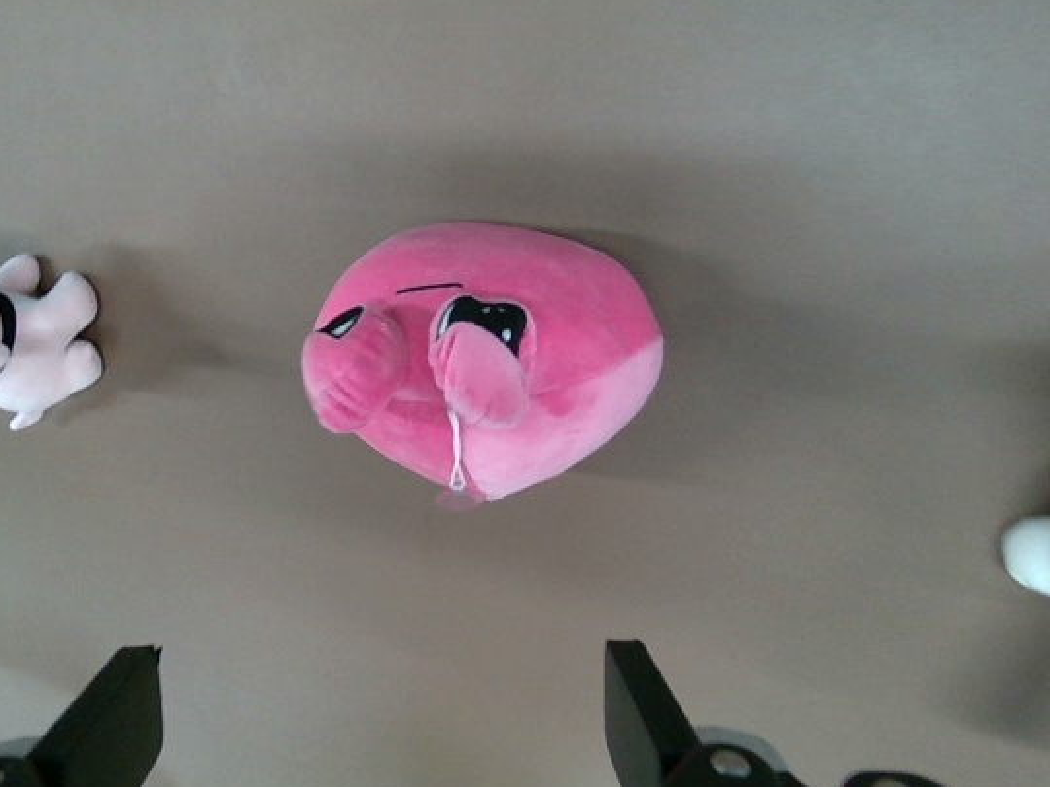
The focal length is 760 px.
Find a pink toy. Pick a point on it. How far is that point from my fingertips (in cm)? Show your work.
Where the fingertips would meet: pixel (382, 655), depth ≈ 16.4 cm
Pink toy: pixel (487, 350), depth ≈ 29.1 cm
Ahead = object depth - fingertip depth = 29.1 - 16.4 = 12.7 cm
Right of the fingertips ≈ 3.2 cm
Down from the fingertips ≈ -7.2 cm
Straight-line distance = √(ahead² + right² + down²) = √(12.7² + 3.2² + (-7.2)²) = 14.9 cm
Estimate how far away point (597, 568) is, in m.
0.51
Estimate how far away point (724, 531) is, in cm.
46.8
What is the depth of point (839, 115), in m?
0.38
